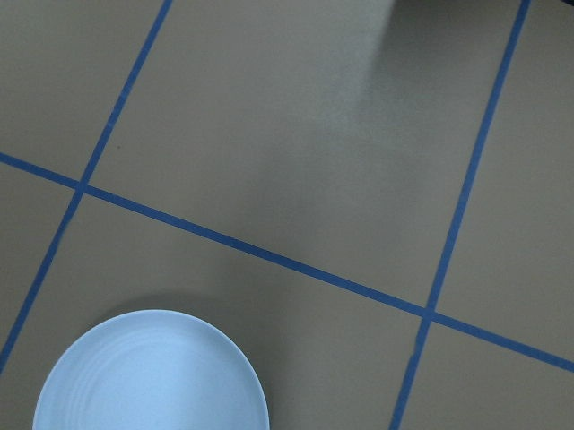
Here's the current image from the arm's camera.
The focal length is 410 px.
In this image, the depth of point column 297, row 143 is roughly 46.8cm.
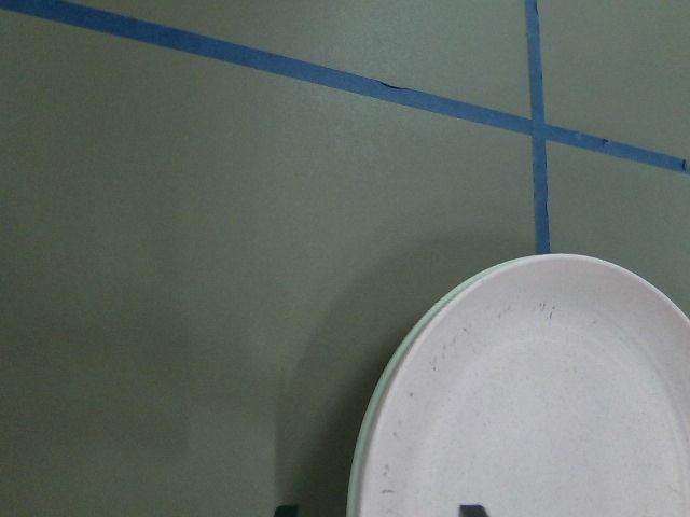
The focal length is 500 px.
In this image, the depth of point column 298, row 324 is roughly 22.2cm.
